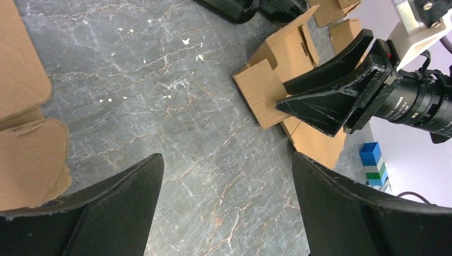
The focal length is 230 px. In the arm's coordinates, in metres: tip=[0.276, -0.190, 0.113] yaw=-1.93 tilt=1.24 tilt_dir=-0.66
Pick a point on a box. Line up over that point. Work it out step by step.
Box: pixel (35, 178)
Going straight down, the gripper lands at: (157, 168)
Offset right in the picture ≈ -0.094 m
Offset up in the picture ≈ -0.012 m
Picture right, in the arm's axes = (cos(yaw), sin(yaw)) = (cos(-1.93), sin(-1.93)) = (-0.352, -0.936)
Picture up, in the arm's axes = (-sin(yaw), cos(yaw)) = (0.936, -0.352)
Move = offset right × picture right + offset up × picture up = -0.094 × (-0.352, -0.936) + (-0.012) × (0.936, -0.352) = (0.022, 0.092) m
Goal = tip + move = (0.276, -0.190) + (0.022, 0.092) = (0.298, -0.098) m
Length of the move = √(0.022² + 0.092²) = 0.095 m
Lined up already (within 0.02 m)? 0.095 ≥ 0.02, so no
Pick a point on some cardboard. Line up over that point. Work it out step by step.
Cardboard: pixel (284, 58)
Going straight down, the gripper lands at: (157, 168)
Offset right in the picture ≈ 0.221 m
Offset up in the picture ≈ 0.204 m
Picture right, in the arm's axes = (cos(yaw), sin(yaw)) = (cos(-1.93), sin(-1.93)) = (-0.352, -0.936)
Picture up, in the arm's axes = (-sin(yaw), cos(yaw)) = (0.936, -0.352)
Move = offset right × picture right + offset up × picture up = 0.221 × (-0.352, -0.936) + 0.204 × (0.936, -0.352) = (0.113, -0.279) m
Goal = tip + move = (0.276, -0.190) + (0.113, -0.279) = (0.389, -0.469) m
Length of the move = √(0.113² + (-0.279)²) = 0.301 m
Lined up already (within 0.02 m)? 0.301 ≥ 0.02, so no
